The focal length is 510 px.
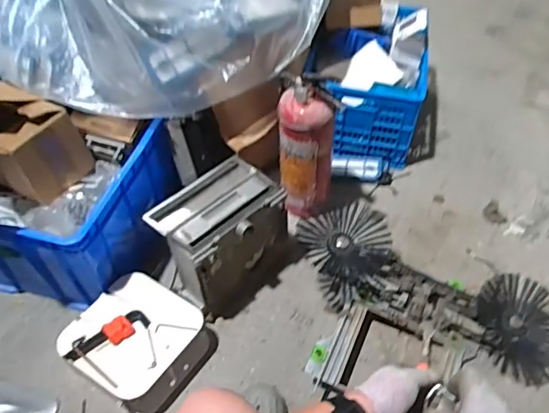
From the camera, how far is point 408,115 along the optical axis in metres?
1.44

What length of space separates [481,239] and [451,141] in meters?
0.40

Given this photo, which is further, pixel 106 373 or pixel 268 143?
pixel 268 143

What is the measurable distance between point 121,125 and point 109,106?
0.202 feet

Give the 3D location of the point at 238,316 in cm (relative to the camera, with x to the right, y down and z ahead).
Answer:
(-8.6, 27.0, 124.6)

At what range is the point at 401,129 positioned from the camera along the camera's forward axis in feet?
4.78

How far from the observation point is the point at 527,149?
1.61 metres

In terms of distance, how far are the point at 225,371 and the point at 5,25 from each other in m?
0.93

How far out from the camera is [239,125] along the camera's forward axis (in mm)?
1312

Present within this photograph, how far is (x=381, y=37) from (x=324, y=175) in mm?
509

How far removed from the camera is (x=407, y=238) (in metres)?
1.40

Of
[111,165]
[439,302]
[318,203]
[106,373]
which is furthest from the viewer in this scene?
[318,203]

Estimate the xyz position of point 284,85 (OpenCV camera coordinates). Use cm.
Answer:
(2.8, -28.9, 127.1)

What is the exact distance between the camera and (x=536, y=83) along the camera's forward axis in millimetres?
1787

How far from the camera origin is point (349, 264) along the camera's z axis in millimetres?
1181

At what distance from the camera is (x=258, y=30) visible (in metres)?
1.21

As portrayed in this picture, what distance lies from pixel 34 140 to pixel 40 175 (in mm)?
79

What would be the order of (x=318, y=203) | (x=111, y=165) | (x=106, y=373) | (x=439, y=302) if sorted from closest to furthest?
(x=106, y=373)
(x=439, y=302)
(x=111, y=165)
(x=318, y=203)

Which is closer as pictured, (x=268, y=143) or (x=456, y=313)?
(x=456, y=313)

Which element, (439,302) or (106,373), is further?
(439,302)

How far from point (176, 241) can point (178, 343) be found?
0.722 feet

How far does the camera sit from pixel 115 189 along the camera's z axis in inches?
45.06

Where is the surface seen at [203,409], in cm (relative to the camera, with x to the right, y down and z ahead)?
(-7.7, 22.2, 55.2)
